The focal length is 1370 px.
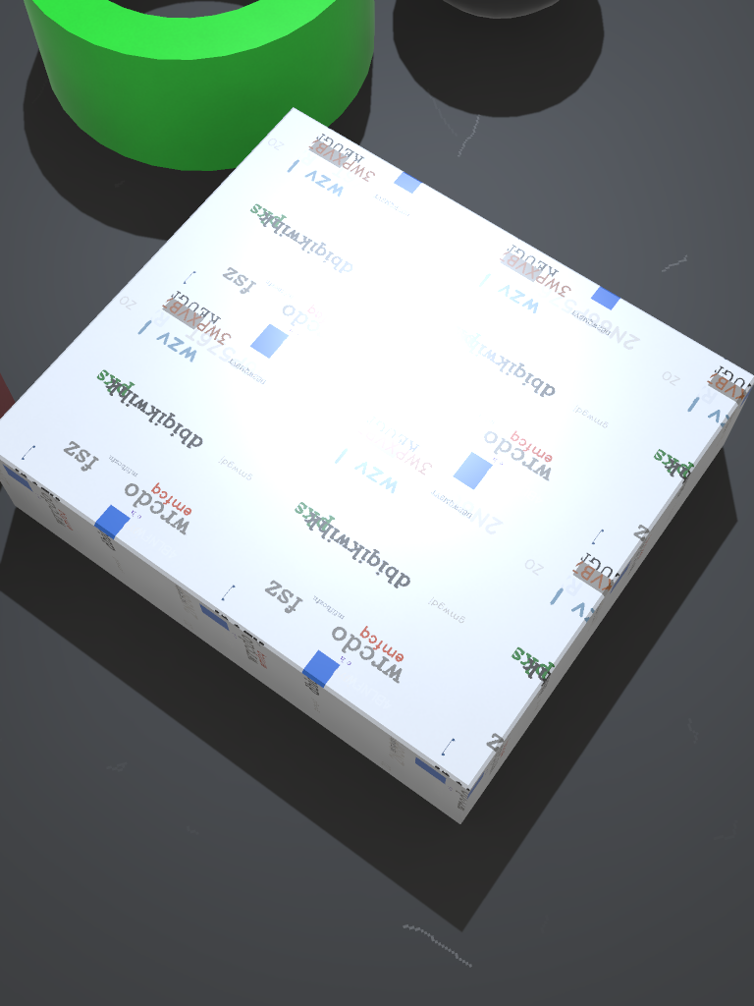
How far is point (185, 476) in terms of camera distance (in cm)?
33.2

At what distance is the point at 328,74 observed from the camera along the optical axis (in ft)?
1.328

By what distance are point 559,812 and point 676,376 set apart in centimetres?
11.2

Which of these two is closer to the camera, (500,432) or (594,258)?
(500,432)

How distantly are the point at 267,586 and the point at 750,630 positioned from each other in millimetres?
129

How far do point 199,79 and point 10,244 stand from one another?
0.077 metres

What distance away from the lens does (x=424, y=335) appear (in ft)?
1.143

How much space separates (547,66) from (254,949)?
0.918ft

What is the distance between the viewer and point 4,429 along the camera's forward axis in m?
0.338

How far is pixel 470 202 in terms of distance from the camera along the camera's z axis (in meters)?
0.413

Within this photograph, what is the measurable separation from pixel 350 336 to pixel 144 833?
0.134 meters

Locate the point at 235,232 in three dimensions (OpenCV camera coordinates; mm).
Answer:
(-37, -71, 362)

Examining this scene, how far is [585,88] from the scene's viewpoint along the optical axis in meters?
0.430

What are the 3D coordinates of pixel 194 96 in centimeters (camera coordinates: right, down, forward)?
(-5.2, -11.5, 38.8)

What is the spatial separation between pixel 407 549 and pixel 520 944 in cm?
9.7

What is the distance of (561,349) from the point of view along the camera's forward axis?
1.137 ft

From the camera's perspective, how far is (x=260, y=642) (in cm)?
31.6

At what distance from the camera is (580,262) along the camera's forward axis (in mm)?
404

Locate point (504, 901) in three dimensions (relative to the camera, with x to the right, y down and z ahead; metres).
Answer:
(0.031, 0.096, 0.329)

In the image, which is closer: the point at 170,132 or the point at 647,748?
the point at 647,748
